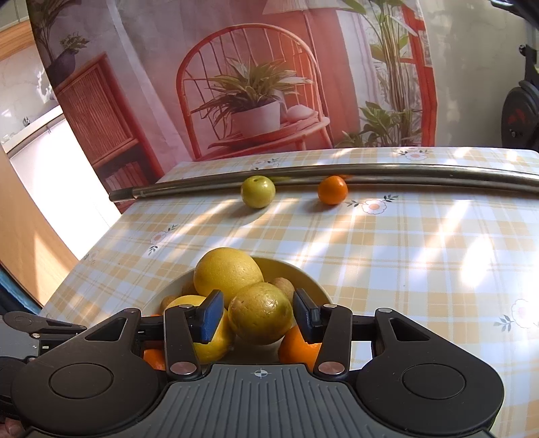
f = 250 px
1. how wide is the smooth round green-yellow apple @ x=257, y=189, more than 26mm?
Yes.
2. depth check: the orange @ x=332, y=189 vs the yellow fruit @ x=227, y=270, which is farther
The orange.
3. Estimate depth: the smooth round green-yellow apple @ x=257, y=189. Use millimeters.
329mm.
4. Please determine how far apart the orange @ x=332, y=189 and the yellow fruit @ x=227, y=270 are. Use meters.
0.166m.
